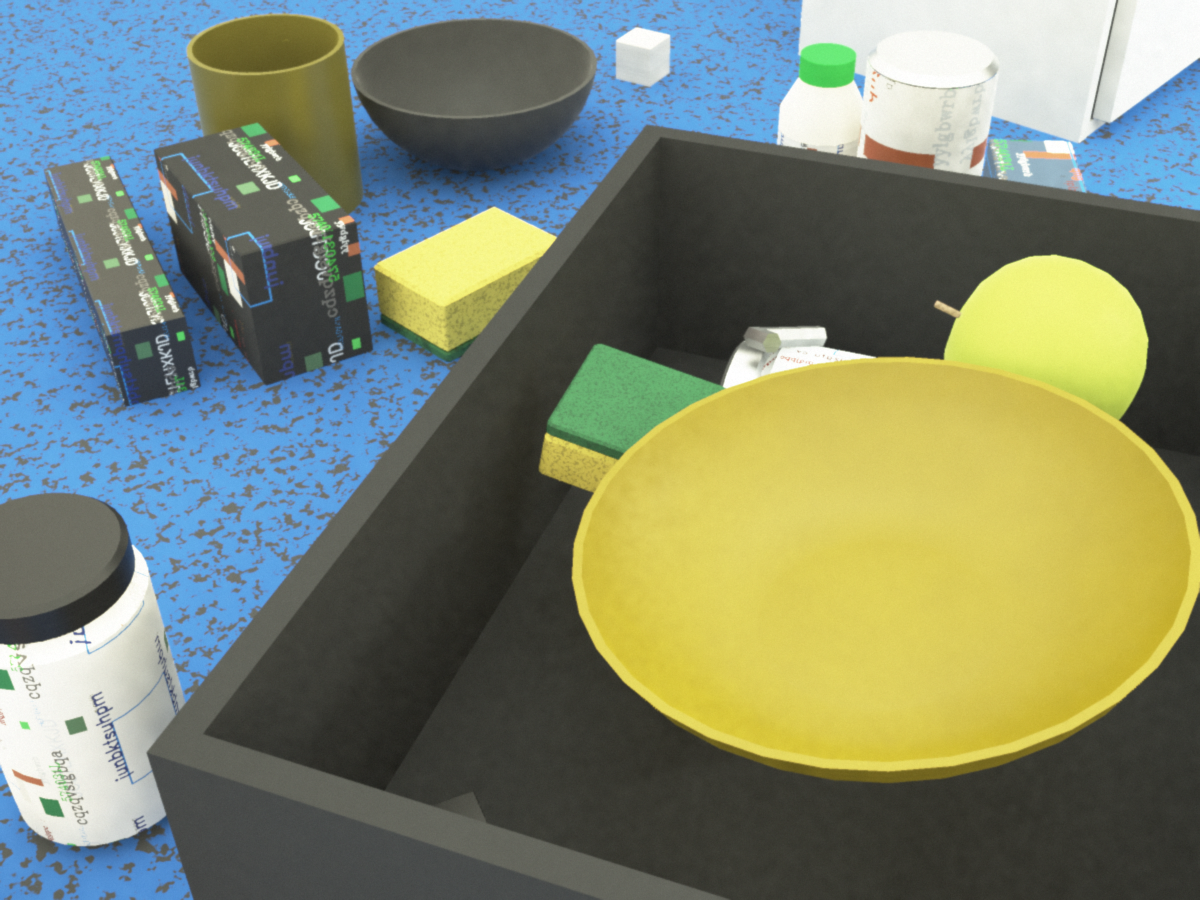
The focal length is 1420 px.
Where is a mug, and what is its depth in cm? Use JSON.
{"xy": [283, 97], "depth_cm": 78.2}
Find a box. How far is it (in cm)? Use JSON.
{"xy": [266, 251], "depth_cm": 67.1}
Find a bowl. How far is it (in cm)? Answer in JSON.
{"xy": [475, 86], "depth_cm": 95.0}
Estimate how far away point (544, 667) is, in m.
0.56
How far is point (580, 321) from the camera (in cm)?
60.5
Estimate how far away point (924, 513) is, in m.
0.50
